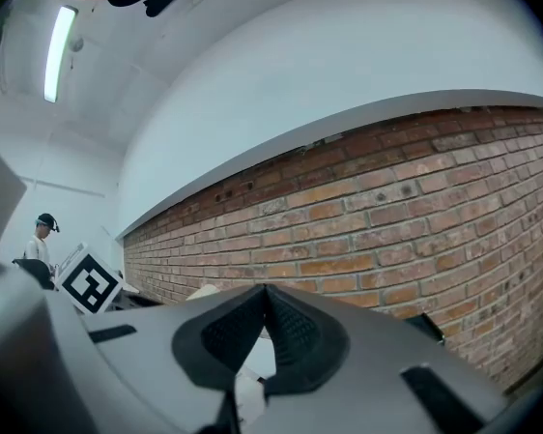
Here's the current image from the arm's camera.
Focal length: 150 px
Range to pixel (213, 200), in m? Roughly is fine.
0.71m
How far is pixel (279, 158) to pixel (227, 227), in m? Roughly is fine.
0.38m
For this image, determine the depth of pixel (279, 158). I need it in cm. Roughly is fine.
56cm
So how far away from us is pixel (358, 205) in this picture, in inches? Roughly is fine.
16in
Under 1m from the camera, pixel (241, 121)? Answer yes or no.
yes
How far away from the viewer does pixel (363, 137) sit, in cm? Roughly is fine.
42cm
